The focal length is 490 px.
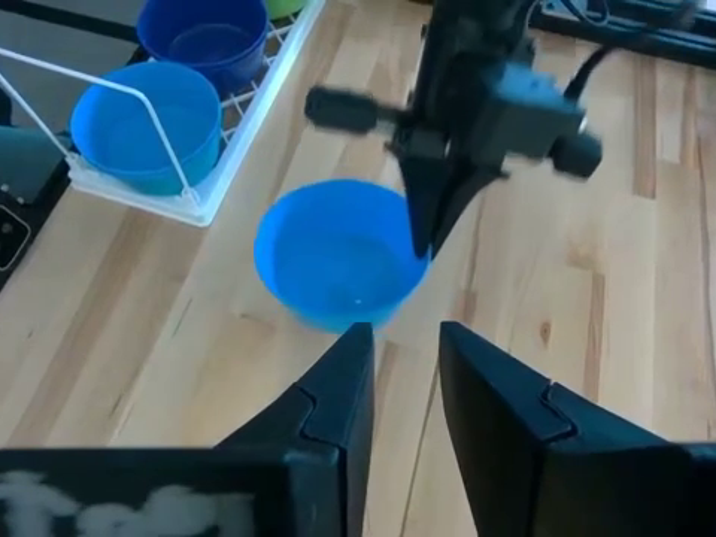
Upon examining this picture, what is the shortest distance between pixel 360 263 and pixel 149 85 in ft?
0.84

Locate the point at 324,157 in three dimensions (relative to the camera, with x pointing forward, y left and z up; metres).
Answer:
(0.471, 0.032, 0.108)

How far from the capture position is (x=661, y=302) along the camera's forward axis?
416 mm

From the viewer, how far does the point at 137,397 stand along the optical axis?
0.37m

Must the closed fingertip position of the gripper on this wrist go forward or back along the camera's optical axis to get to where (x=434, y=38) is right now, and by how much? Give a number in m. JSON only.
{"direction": "forward", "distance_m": 0.165}

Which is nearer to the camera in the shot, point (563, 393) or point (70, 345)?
point (563, 393)

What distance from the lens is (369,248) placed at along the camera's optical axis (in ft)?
1.21

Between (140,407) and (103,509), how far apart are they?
1.230ft

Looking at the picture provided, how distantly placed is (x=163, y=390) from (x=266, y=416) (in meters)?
0.35

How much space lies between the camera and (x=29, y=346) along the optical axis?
386mm

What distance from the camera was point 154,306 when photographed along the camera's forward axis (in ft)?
1.32

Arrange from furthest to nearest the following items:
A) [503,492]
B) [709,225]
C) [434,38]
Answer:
[709,225] > [434,38] > [503,492]

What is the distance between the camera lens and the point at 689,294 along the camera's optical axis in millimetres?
419

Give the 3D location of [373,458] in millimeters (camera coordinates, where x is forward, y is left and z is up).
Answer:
(358, -12, -140)

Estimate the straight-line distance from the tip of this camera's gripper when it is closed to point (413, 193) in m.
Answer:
0.21

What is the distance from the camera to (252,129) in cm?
47.4

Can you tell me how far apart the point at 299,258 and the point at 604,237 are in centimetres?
28.5

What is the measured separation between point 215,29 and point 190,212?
0.23m

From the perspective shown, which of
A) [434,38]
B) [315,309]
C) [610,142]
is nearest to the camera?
[434,38]

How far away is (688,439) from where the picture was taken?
1.206 feet

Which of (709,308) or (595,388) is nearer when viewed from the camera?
(595,388)

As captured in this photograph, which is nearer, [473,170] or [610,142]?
[473,170]

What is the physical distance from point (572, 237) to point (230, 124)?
34.1 cm

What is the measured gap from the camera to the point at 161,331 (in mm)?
394

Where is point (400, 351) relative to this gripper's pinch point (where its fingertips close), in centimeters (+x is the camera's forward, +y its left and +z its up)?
(28.4, -2.1, -4.9)

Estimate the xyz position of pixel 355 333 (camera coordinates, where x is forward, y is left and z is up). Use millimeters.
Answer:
(100, 0, -13)

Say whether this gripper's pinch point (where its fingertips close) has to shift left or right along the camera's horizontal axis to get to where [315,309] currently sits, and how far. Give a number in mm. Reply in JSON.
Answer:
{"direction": "left", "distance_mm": 43}
